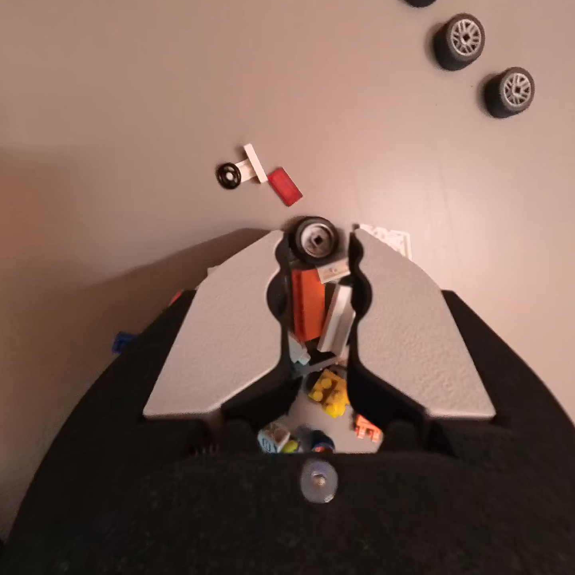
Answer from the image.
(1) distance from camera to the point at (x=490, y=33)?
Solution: 132 mm
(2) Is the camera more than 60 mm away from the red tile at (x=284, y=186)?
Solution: yes
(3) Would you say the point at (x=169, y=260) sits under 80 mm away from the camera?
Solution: no
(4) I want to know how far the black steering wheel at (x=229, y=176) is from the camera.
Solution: 135 mm
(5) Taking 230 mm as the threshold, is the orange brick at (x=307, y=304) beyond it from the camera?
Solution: no
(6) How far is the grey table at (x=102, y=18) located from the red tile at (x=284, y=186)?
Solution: 93 mm
